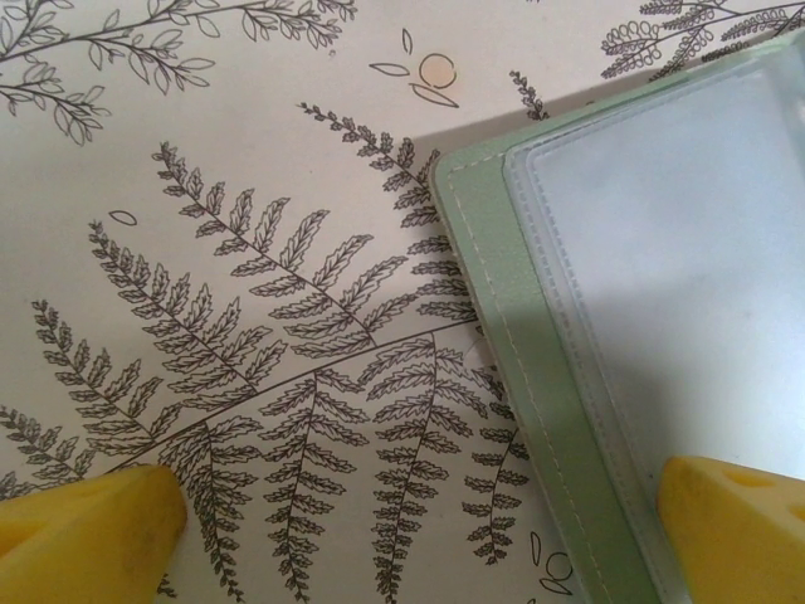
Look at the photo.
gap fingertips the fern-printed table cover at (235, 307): 5 centimetres
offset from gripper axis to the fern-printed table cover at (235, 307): 4 centimetres to the left, 3 centimetres up
